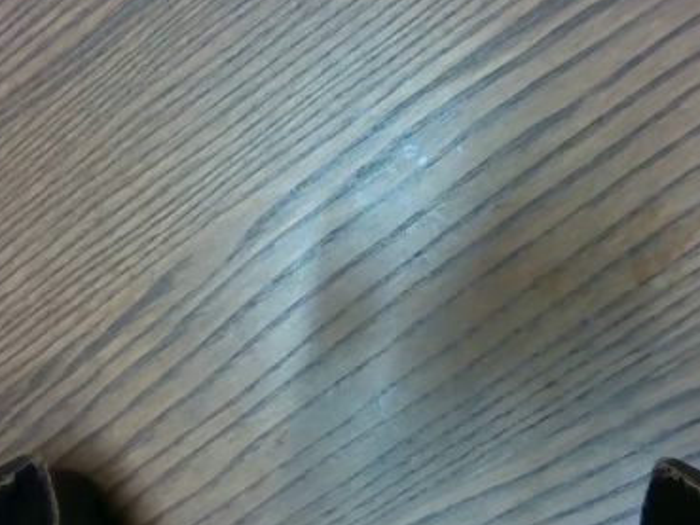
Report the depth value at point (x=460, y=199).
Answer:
~20.3 centimetres
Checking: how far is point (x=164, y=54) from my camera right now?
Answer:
~21.5 centimetres
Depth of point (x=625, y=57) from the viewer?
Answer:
~19.1 centimetres
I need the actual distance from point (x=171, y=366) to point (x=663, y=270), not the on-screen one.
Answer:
~17.2 centimetres
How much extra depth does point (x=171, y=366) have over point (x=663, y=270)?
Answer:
~3.1 centimetres
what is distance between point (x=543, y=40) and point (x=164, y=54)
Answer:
~12.8 centimetres
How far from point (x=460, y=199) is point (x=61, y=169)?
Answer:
~14.5 centimetres
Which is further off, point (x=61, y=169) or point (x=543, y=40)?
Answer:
point (x=61, y=169)
